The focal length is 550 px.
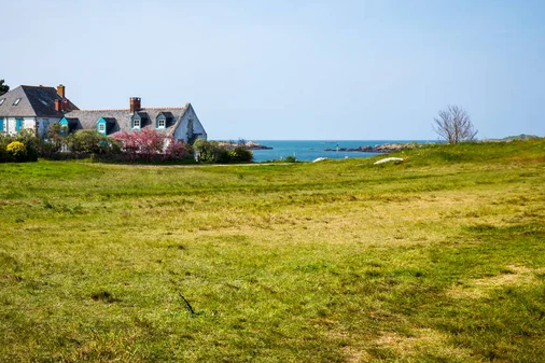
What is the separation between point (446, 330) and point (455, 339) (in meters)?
0.41

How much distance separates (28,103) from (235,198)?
61.5m

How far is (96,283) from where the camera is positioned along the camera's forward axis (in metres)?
10.3

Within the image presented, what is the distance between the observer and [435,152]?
43212 millimetres

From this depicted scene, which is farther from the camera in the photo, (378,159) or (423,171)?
(378,159)

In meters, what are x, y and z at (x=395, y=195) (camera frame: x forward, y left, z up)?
(25.18, -5.58, -0.64)

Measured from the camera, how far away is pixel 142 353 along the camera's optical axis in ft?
23.2

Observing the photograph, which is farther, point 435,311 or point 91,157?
point 91,157

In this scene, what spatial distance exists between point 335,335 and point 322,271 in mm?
3433

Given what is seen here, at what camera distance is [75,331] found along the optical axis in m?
7.82

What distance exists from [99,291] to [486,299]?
22.1 ft

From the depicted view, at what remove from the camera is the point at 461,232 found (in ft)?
51.2

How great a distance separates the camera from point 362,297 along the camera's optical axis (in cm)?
974

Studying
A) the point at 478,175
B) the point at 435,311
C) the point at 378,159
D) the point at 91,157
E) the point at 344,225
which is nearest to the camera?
the point at 435,311

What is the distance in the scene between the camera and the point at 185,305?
9144mm

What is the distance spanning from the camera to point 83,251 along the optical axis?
43.3ft

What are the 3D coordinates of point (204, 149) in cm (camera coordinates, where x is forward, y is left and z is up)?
(6537, 811, 383)

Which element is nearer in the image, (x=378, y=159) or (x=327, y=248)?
(x=327, y=248)

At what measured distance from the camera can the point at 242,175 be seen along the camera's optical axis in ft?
130

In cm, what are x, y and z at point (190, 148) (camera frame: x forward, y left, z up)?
(7218, 1080, 437)

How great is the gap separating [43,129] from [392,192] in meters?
64.5

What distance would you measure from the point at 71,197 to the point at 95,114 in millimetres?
57058

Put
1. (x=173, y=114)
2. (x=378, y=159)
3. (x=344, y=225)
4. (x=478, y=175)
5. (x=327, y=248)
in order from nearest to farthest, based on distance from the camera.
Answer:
1. (x=327, y=248)
2. (x=344, y=225)
3. (x=478, y=175)
4. (x=378, y=159)
5. (x=173, y=114)
